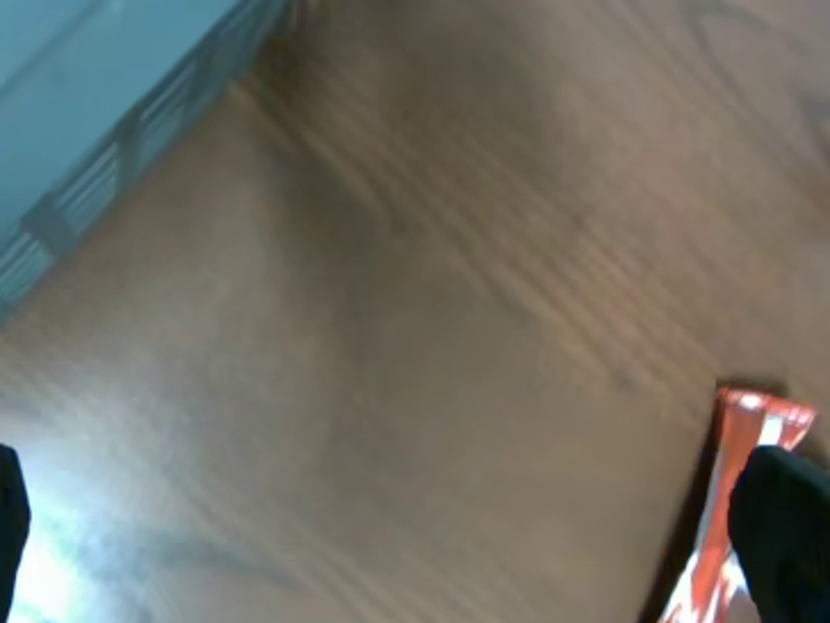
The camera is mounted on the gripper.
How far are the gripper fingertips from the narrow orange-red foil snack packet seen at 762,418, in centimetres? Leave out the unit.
41.4

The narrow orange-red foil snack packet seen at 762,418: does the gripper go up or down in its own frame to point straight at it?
down

